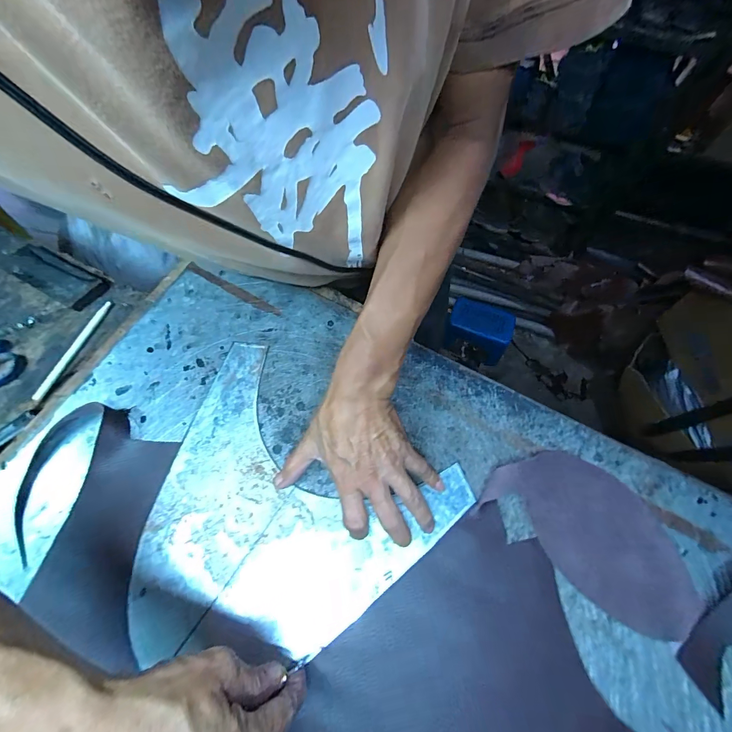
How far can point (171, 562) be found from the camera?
318 mm

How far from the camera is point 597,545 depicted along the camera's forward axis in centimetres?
32.8

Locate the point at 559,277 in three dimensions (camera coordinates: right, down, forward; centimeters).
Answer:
(82.6, -37.3, 147.6)

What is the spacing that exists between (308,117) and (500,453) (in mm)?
337

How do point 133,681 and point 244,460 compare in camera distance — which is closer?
point 133,681

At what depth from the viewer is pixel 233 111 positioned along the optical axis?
0.170m

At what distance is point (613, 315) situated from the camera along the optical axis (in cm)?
141.6

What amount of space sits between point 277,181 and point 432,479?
0.930ft

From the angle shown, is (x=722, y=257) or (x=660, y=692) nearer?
(x=660, y=692)

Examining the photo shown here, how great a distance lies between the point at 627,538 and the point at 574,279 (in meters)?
1.391

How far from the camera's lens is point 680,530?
1.093ft

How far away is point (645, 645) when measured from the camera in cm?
29.5

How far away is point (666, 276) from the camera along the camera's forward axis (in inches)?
48.05

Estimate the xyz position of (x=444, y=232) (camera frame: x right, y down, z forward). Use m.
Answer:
(0.064, -0.108, 0.281)

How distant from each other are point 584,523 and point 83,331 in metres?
0.616

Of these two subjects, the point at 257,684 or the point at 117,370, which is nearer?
the point at 257,684

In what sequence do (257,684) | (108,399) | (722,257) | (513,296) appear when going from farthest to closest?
(513,296) > (722,257) > (108,399) > (257,684)

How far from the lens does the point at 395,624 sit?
1.024 ft

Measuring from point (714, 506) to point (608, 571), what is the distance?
132 millimetres

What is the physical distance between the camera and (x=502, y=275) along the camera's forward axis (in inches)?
61.52

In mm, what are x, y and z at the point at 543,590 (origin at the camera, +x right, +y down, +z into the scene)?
(162, 204, 313)

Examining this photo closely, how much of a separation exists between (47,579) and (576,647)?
468 mm

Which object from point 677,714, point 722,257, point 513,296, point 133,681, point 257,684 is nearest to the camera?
point 133,681
